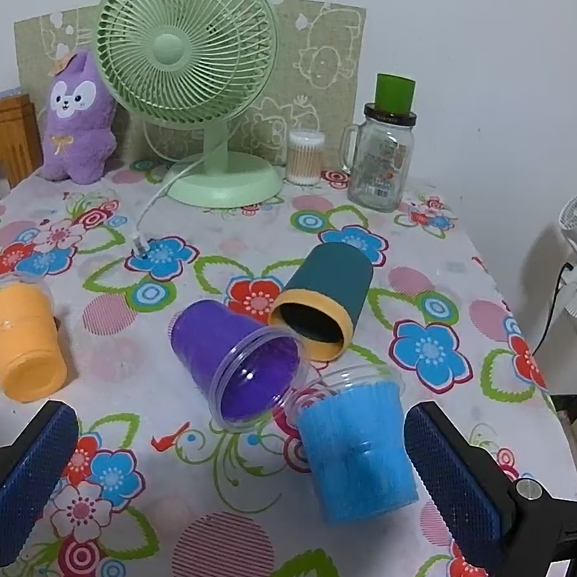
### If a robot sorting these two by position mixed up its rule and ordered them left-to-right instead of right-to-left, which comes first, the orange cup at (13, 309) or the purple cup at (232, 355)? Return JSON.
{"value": "the orange cup"}

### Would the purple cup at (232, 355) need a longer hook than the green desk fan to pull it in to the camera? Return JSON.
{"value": "no"}

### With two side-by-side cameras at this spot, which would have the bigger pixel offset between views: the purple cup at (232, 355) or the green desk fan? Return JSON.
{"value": "the purple cup"}

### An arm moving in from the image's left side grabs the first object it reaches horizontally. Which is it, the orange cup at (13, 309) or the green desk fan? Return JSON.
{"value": "the orange cup"}

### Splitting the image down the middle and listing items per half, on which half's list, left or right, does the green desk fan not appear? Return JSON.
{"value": "right"}

